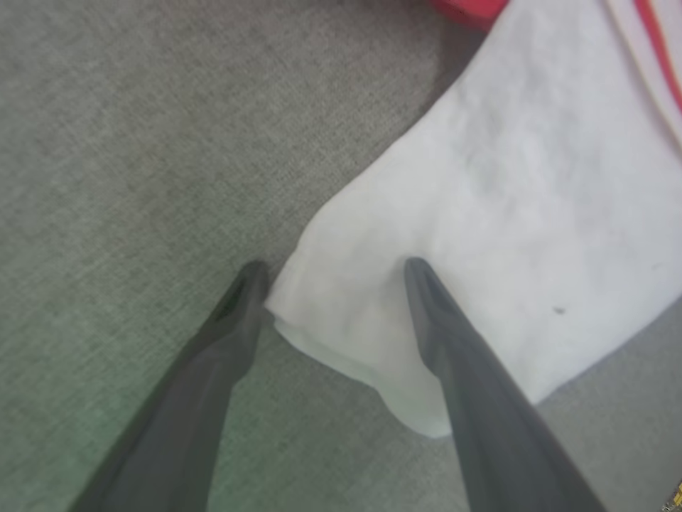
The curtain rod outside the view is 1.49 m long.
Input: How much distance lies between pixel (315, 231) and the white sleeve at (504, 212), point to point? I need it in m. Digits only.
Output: 0.060
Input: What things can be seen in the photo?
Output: White fabric with red trim, two dark gripper fingers, a grey surface, part of a red object
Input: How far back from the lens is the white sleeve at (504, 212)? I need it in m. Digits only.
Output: 0.108
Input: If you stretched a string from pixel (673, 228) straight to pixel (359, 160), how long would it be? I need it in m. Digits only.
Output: 0.116
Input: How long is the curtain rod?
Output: 1.49 m
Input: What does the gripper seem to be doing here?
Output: It seems to be reaching for or handling a piece of white fabric, possibly to fold or move it.
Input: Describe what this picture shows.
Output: Two dark gripper fingers are positioned at the end of a piece of white fabric with red trim, which lies on a grey woven-looking surface.
